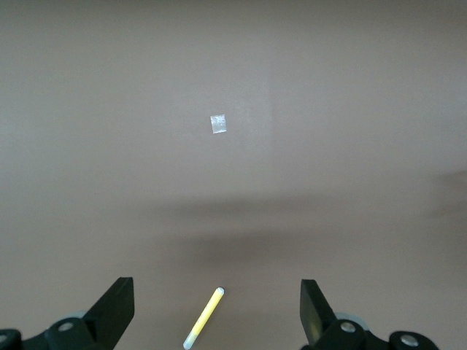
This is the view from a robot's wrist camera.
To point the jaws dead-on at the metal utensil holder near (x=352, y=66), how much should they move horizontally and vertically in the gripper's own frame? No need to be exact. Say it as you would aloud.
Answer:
not in the image
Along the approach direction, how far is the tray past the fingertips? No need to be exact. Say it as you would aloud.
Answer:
not in the image
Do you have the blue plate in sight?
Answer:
nope
